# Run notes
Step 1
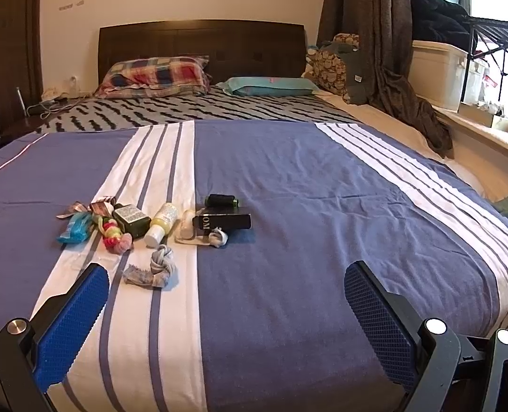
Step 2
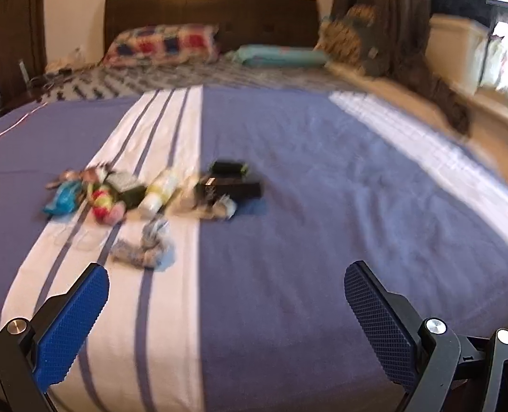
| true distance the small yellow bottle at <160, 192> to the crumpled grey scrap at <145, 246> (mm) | 92 |
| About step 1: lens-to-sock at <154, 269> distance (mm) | 326 |
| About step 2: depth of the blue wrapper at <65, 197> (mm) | 327 |
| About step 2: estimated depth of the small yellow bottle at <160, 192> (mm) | 351 |
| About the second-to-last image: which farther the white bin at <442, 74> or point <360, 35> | point <360, 35> |
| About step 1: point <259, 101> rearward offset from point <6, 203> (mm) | 986 |
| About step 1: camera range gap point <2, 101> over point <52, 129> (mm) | 263 |
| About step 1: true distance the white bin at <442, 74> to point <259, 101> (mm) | 957 |
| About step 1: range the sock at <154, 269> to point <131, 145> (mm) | 566 |
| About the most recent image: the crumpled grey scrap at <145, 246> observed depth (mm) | 280 |
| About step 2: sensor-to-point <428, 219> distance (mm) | 372 |
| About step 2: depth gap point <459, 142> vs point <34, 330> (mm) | 646 |
